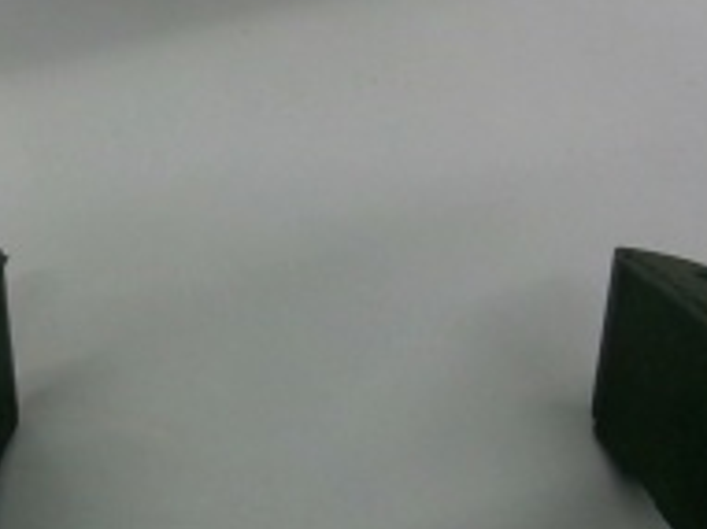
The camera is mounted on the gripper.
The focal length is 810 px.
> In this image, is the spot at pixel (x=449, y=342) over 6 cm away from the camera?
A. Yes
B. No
A. Yes
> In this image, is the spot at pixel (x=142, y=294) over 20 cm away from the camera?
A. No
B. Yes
A. No
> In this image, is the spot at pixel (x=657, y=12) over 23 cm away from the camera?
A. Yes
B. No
B. No
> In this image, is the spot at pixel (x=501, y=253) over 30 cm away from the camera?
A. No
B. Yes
A. No
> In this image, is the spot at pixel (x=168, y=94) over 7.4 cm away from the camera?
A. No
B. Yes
B. Yes
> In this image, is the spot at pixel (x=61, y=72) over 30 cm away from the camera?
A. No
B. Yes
A. No
